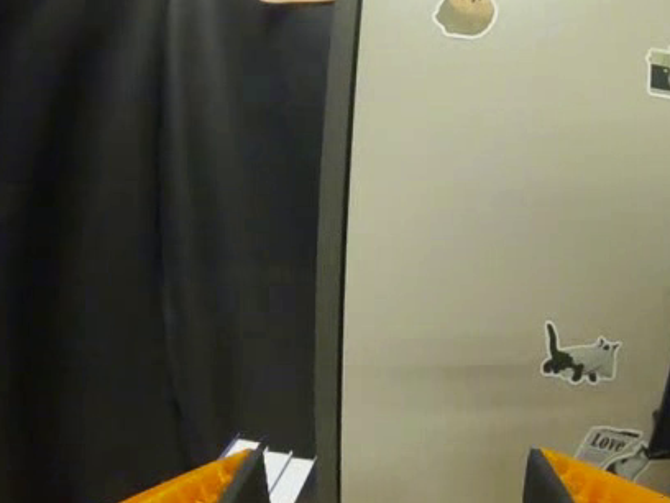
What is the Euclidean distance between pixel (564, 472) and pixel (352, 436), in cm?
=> 23.2 cm
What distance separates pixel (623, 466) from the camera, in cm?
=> 29.7 cm
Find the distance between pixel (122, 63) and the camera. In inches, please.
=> 27.4 in
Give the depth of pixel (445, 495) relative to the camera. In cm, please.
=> 33.2 cm
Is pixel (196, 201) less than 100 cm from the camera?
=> Yes
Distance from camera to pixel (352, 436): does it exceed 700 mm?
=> No
